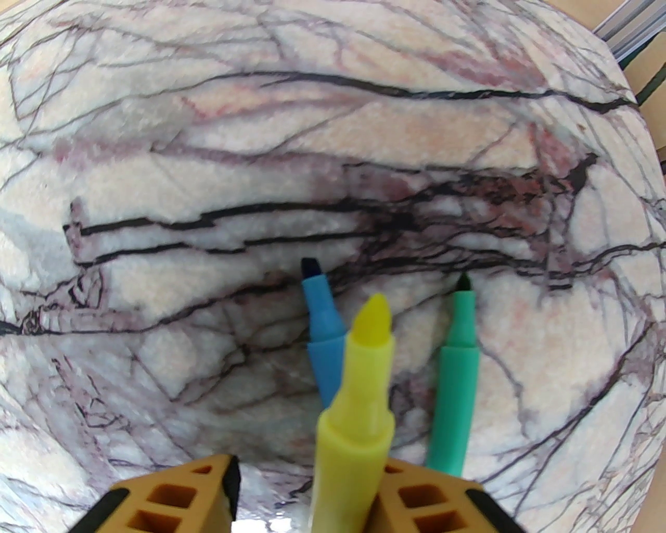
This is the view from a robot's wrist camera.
Suppose the green pen at column 459, row 354 stays put and the blue pen at column 327, row 328 gets nudged toward it. Seen from the camera, does the blue pen at column 327, row 328 slide left or right?
Answer: right
If the image were rotated 90 degrees clockwise, would the green pen at column 459, row 354 be above or below the blue pen at column 327, row 328?
Answer: below
